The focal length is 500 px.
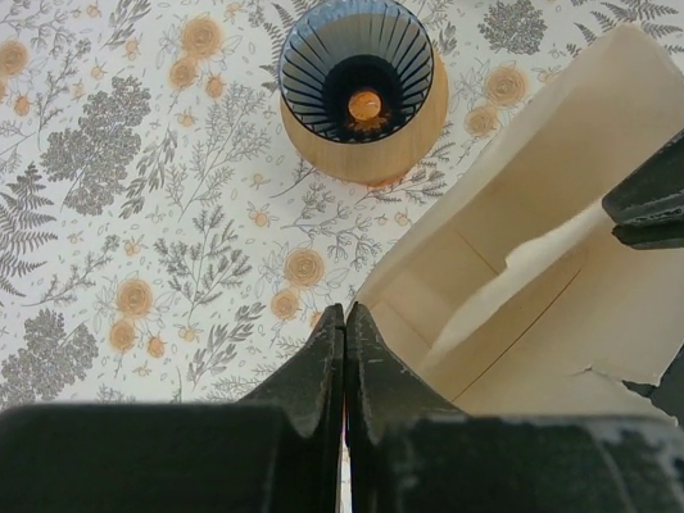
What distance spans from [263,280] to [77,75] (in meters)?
0.305

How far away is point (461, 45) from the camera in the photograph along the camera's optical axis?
0.484m

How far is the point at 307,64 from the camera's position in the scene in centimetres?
33.1

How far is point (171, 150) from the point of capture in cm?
52.4

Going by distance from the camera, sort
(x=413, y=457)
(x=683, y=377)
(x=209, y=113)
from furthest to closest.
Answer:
1. (x=209, y=113)
2. (x=683, y=377)
3. (x=413, y=457)

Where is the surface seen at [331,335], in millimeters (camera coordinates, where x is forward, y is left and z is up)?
(117, 2, -18)

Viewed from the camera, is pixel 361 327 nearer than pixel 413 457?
No

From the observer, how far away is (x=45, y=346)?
536mm

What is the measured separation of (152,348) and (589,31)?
1.744ft

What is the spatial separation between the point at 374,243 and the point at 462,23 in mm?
232

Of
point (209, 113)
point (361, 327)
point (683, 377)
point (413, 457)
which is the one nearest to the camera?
point (413, 457)

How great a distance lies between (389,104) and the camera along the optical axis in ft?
1.164

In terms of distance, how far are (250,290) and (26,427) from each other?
1.570 ft

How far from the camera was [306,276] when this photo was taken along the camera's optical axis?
498 millimetres

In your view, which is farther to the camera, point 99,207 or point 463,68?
point 99,207

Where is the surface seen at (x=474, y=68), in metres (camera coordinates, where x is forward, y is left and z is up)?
(0.481, -0.128, 0.182)

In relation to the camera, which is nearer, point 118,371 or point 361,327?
point 361,327

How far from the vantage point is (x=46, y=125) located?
0.546 m

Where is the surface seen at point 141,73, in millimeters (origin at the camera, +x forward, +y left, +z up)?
(532, 212, 194)

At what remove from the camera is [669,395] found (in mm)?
441

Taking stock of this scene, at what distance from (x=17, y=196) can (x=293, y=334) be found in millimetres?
339

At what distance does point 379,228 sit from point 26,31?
448 millimetres

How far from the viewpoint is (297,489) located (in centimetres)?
4.9
